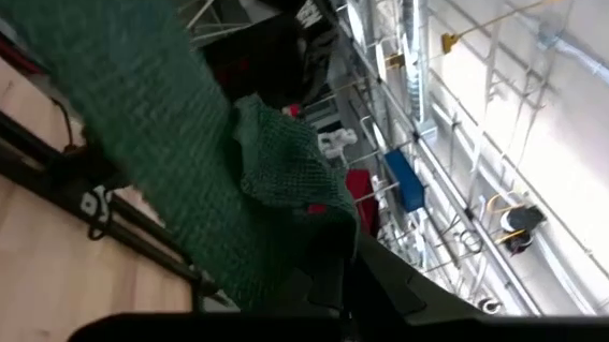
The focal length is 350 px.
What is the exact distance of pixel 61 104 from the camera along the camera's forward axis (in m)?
0.584

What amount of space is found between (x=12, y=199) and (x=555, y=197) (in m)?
3.939

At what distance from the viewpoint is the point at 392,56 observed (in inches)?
193.49

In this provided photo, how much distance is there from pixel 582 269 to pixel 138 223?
3985mm

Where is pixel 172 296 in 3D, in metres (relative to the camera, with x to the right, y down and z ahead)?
(-0.258, 0.246, 0.673)

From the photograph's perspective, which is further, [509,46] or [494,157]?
[494,157]

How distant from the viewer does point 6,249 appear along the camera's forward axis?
0.402m

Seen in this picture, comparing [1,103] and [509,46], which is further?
[509,46]

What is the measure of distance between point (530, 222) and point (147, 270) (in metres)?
3.905

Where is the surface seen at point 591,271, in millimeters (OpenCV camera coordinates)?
(2637, 928, 3076)

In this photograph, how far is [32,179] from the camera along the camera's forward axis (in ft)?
1.496

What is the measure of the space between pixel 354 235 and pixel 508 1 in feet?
11.684

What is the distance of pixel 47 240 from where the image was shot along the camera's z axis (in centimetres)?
45.8

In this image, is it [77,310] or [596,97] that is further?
[596,97]

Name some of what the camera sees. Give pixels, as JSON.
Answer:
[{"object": "green mesh", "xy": [180, 188]}]

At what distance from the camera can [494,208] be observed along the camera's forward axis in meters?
4.002

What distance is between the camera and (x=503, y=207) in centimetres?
387.5

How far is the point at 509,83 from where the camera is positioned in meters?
3.242
